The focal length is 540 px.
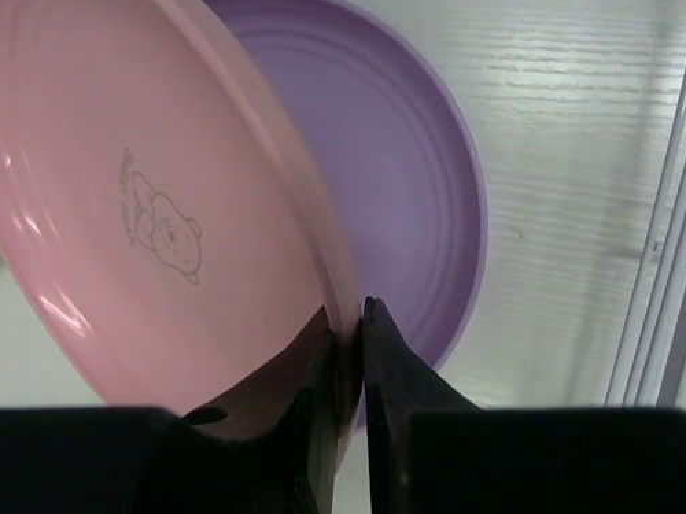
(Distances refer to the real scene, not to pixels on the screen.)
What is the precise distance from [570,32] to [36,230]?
22.7 centimetres

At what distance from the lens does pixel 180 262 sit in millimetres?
187

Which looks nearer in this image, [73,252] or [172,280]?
[172,280]

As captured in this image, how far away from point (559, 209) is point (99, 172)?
0.584ft

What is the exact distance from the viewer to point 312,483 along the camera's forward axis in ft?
0.30

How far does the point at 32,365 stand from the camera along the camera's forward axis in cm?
29.2

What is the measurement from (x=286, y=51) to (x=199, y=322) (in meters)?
0.12

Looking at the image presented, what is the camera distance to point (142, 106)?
0.16 m

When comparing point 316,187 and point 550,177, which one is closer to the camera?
point 316,187

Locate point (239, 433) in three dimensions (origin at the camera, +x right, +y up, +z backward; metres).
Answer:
(-0.012, -0.021, -0.066)

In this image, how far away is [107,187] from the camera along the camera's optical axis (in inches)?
7.54

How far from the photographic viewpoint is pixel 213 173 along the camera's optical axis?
6.19 inches

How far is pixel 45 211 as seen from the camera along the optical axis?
0.21 m

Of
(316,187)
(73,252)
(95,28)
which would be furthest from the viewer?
(73,252)

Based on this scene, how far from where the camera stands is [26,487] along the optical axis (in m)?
0.03

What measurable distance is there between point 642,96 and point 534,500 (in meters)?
0.23

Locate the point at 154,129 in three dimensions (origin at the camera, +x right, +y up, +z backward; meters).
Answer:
(-0.056, 0.038, -0.164)

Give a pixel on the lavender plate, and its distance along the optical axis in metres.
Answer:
(405,143), 0.233 metres
